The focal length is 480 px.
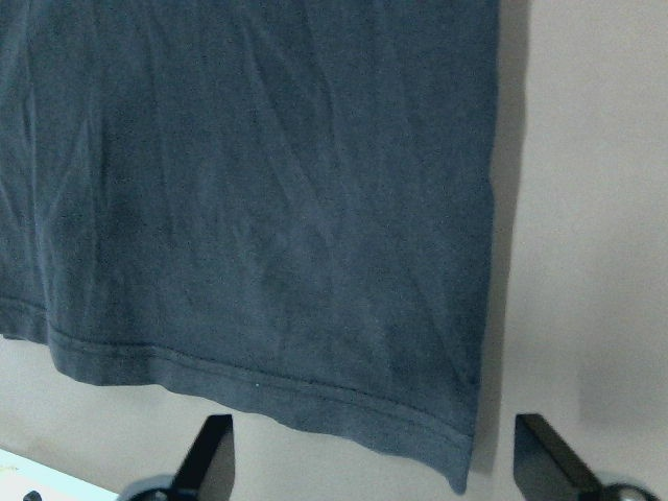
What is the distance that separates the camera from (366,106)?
15.2cm

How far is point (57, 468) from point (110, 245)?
0.499ft

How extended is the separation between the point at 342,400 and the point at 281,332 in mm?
34

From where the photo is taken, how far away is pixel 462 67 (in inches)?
5.55

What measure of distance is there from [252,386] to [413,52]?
0.138 metres

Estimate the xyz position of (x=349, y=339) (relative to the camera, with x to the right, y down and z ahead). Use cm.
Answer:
(0.5, 3.2, 17.2)

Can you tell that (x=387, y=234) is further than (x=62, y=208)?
No

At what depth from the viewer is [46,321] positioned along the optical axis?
242 millimetres

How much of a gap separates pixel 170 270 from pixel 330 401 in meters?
0.083

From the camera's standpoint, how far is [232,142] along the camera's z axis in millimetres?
173

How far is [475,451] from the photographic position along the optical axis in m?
0.169

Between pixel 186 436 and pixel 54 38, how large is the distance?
178 millimetres

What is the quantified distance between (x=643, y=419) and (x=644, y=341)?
0.080 ft

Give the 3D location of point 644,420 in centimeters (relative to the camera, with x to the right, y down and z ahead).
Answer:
(9.3, 5.1, 14.4)

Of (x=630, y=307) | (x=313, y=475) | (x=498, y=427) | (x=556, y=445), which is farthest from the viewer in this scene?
(x=313, y=475)

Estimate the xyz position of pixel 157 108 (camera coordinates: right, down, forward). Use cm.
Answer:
(-6.7, -5.3, 18.1)

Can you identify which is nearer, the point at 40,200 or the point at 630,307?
the point at 630,307

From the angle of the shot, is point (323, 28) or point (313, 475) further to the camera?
point (313, 475)

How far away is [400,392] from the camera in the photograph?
171 mm

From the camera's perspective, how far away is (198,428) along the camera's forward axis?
8.64 inches

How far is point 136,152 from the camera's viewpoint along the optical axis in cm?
18.8

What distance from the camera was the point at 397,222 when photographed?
0.157 meters

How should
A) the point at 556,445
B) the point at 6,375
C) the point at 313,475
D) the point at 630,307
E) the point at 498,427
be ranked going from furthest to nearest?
the point at 6,375 > the point at 313,475 > the point at 498,427 > the point at 630,307 > the point at 556,445
